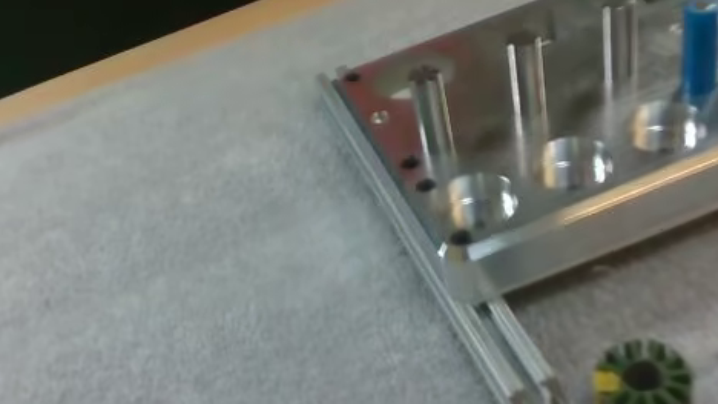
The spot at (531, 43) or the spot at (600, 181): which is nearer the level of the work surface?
the spot at (600, 181)
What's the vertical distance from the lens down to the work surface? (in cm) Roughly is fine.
35 cm
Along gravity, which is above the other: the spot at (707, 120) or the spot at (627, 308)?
the spot at (707, 120)
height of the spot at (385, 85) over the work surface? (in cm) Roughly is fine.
5 cm
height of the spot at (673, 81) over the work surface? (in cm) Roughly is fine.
5 cm
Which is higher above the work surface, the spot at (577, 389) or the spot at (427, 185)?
the spot at (427, 185)
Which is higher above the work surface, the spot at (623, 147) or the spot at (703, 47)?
the spot at (703, 47)
